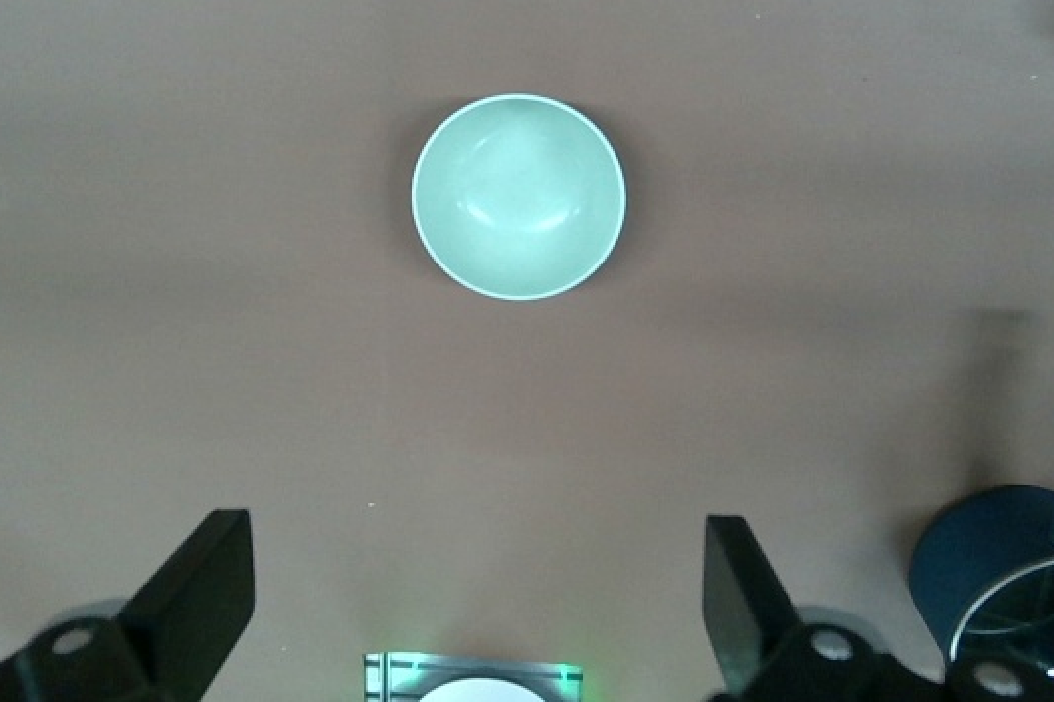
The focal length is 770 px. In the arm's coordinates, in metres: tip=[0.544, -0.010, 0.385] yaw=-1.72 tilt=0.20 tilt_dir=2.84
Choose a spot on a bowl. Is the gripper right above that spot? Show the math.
Bowl: at (520, 197)
Going straight down, the gripper lands at: (531, 166)
Gap right in the picture ≈ -0.008 m
Gap up in the picture ≈ -0.021 m
Picture right, in the arm's axes = (cos(yaw), sin(yaw)) = (cos(-1.72), sin(-1.72)) = (-0.149, -0.989)
Picture up, in the arm's axes = (-sin(yaw), cos(yaw)) = (0.989, -0.149)
Move = gap right * picture right + gap up * picture up = -0.008 * (-0.149, -0.989) + (-0.021) * (0.989, -0.149) = (-0.020, 0.011) m
Target = tip + move = (0.544, -0.010) + (-0.020, 0.011) = (0.524, 0.001) m
Length of the move = sqrt((-0.020)^2 + 0.011^2) = 0.023 m
Lined up (within 0.02 m)? 0.023 >= 0.02, so no
